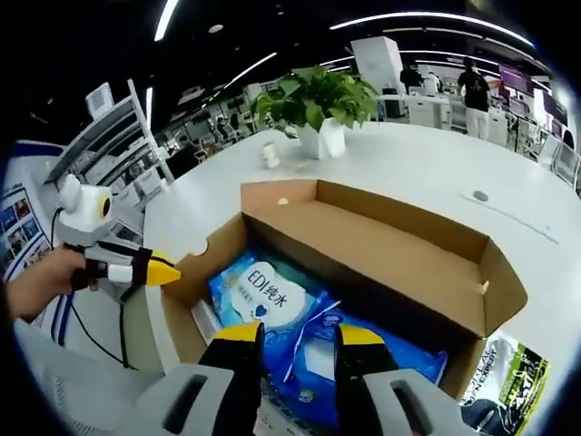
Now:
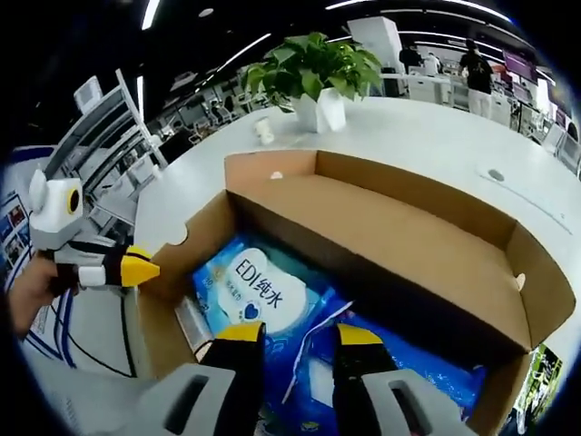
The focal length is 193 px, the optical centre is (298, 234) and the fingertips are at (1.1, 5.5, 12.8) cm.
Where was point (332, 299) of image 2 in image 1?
[325, 299]
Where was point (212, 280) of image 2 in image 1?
[226, 286]
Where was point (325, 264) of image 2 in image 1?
[322, 274]
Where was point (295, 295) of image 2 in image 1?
[297, 298]
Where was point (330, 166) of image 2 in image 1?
[329, 194]
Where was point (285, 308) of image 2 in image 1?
[288, 307]
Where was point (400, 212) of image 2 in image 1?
[387, 233]
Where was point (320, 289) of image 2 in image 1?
[316, 293]
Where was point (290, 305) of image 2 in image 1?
[292, 305]
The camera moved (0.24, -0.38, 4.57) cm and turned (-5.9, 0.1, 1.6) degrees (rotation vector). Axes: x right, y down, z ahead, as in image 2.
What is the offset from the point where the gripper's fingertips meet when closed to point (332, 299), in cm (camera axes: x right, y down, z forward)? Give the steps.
Match in image 1: (325, 299)
Lens distortion: small
Corrected for the turn = (325, 299) rotated by (5.9, -0.1, -1.6) degrees = (325, 277)
Shift in y = 277 - 299 = -22 px
Pixels from centre = 277 - 234 = 43 px
Depth = (focal length · move down - pixels from centre · move ahead) / shift = (193 · (-0.38) - 43 · 4.57) / (-22) = (-73.34 - 196.51) / (-22) = -269.85 / (-22) = 12.3 cm
Right of the camera ≈ 2.3 cm
Down from the camera ≈ 4.4 cm
From the fingertips = (right, down, depth) - fingertips = (2.3, 4.4, 12.3) - (1.1, 5.5, 12.8) = (1.2, -1.1, -0.5) cm
Between the fingers? maybe
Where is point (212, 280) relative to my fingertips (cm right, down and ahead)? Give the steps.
Match in image 1: (226, 286)
Lens distortion: too large to triangulate
Estimated depth ≈ 19.5 cm
Right of the camera ≈ -9.5 cm
Down from the camera ≈ 5.1 cm
From the fingertips = (right, down, depth) - fingertips = (-9.5, 5.1, 19.5) - (1.1, 5.5, 12.8) = (-10.6, -0.4, 6.7) cm
Between the fingers? no
